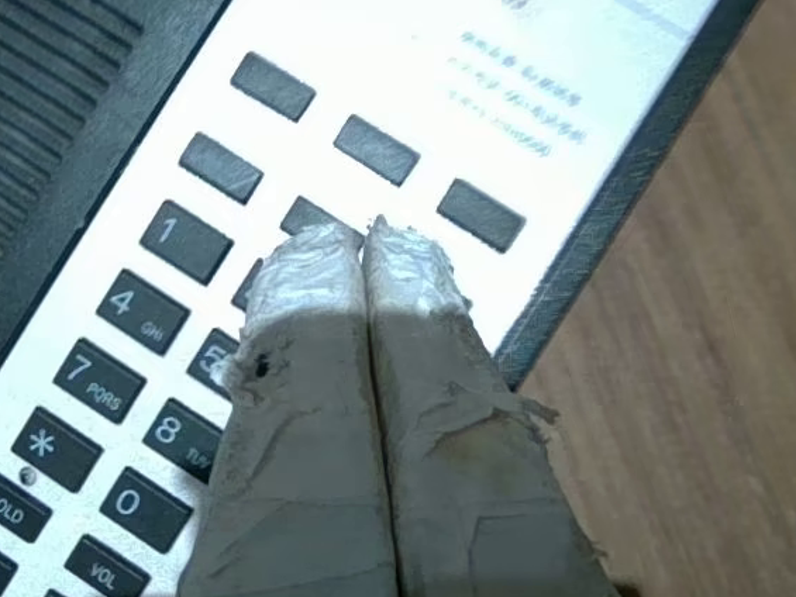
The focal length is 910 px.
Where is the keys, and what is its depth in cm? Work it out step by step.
Position in the image: (165, 320)
Edges: (109, 290), (176, 335)
Size in the image = √((176 − 109)² + (335 − 290)²) = 81 px
Actual size ≈ 1.5 cm
Distance from the camera = focal length × actual size / size in the image = 910 × 1.5 / 81 = 16.9 cm
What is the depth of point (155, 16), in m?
0.162
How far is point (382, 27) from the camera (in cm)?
16.2
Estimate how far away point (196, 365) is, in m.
0.164
